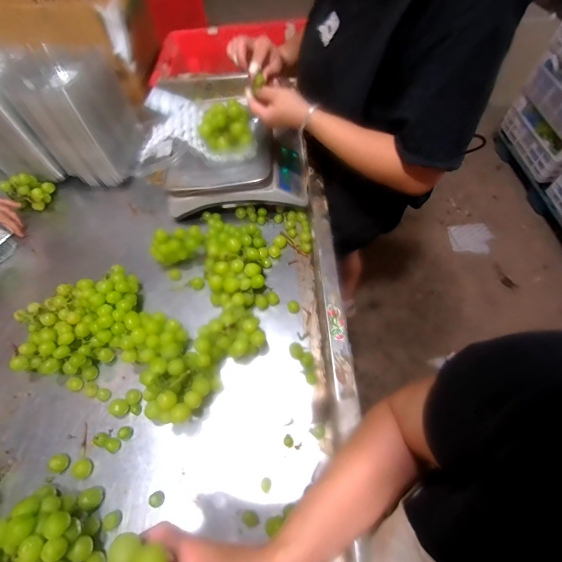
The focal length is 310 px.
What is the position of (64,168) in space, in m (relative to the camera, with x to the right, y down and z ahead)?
(-0.563, -0.293, 0.799)

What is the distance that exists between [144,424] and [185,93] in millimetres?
953

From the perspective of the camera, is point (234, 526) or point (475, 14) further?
point (234, 526)

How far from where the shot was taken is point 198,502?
454 mm

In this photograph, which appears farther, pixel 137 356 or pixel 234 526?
pixel 137 356

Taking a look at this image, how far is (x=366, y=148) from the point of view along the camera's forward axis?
51.1 centimetres

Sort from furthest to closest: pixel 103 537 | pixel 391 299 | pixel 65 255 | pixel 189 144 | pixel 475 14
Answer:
pixel 391 299, pixel 65 255, pixel 189 144, pixel 103 537, pixel 475 14

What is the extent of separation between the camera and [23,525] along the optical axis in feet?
1.246

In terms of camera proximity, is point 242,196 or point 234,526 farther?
point 242,196

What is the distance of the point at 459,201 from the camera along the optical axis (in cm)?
177.4

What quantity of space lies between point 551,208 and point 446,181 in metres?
0.511

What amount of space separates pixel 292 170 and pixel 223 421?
565 millimetres

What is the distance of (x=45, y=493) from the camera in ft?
1.441

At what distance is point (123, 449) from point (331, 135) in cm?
63.8

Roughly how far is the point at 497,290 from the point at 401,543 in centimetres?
160.6

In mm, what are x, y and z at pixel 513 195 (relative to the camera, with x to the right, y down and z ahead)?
(1304, -480, 1728)

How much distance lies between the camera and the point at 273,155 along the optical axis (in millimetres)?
705

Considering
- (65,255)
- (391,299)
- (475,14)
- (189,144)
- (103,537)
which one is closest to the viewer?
(475,14)

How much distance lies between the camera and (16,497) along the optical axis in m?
0.484

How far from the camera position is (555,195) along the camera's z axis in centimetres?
152.5

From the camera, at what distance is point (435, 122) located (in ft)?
1.478

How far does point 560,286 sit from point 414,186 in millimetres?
1481

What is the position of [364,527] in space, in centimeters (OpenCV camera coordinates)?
(7.6, 22.2, 27.4)
